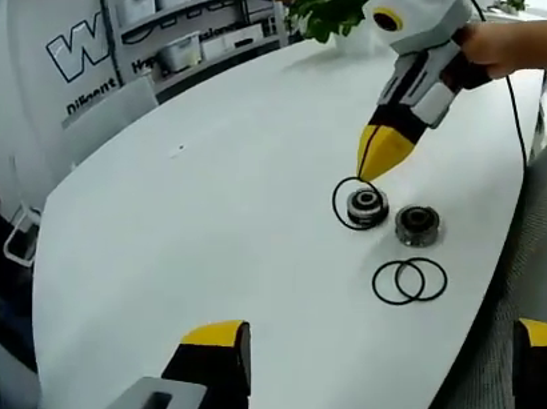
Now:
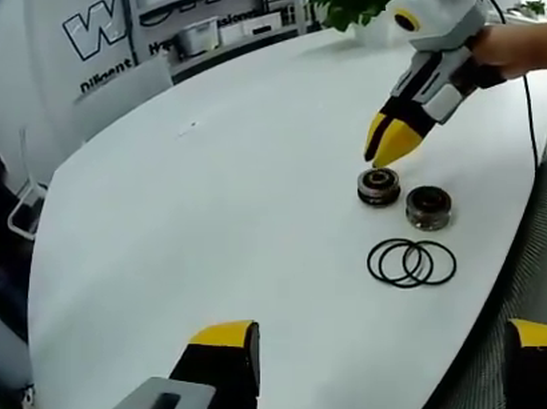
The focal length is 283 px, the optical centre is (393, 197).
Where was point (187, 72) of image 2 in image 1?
[172, 90]
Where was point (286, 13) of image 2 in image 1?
[267, 25]
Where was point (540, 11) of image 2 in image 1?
[521, 7]
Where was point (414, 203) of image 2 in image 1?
[403, 222]
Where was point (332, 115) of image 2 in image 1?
[318, 132]
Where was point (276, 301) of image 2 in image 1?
[279, 325]
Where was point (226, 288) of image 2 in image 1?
[229, 315]
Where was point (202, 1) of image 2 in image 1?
[182, 17]
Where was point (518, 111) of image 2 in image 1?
[502, 116]
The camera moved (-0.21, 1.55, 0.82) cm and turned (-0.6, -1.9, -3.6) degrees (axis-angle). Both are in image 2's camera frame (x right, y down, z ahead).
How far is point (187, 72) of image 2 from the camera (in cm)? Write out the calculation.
Same point in image 1: (172, 90)
Lens distortion: too large to triangulate
Depth ≈ 181.1 cm
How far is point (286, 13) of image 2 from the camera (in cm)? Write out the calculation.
Same point in image 1: (267, 25)
Lens distortion: too large to triangulate
Depth ≈ 230.3 cm
